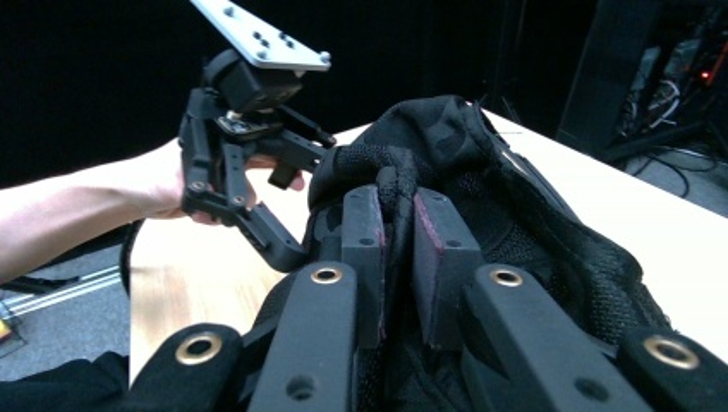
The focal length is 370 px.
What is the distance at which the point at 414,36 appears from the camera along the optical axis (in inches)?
45.98

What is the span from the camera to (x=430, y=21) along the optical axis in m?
1.162

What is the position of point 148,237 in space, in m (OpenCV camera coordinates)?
(-0.261, 0.039, 0.454)

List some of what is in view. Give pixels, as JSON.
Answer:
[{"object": "bag", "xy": [394, 184]}]

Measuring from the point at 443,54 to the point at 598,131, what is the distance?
0.681m

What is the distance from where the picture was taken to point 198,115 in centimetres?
24.3

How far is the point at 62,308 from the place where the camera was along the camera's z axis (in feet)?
4.112

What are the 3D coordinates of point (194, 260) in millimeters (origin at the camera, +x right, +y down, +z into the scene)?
(-186, 61, 417)

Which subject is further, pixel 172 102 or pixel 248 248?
pixel 172 102

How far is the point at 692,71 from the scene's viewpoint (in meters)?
1.575

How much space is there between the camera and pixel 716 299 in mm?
318

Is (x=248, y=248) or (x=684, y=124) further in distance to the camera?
(x=684, y=124)

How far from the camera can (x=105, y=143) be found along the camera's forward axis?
3.310 ft

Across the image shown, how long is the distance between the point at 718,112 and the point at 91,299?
2609 mm

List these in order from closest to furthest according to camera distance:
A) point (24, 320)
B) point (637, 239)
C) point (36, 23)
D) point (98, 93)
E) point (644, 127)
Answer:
point (637, 239)
point (36, 23)
point (98, 93)
point (24, 320)
point (644, 127)

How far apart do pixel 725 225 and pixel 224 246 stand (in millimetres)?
546

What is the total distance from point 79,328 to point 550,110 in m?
1.838

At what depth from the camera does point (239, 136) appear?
0.828ft
